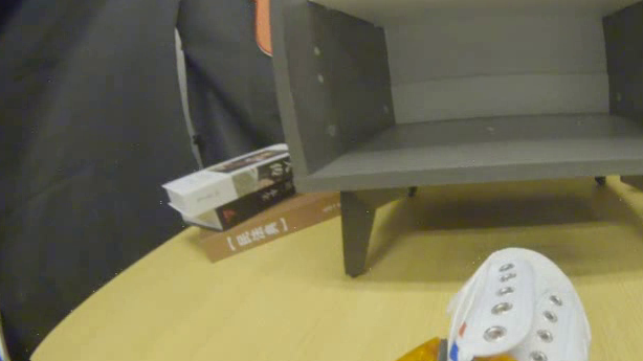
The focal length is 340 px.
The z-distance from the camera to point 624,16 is 23.7 centimetres.
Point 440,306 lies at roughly 27.7 centimetres from the camera.
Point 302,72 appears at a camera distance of 29.5 centimetres.
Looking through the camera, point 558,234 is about 32.3 centimetres away.
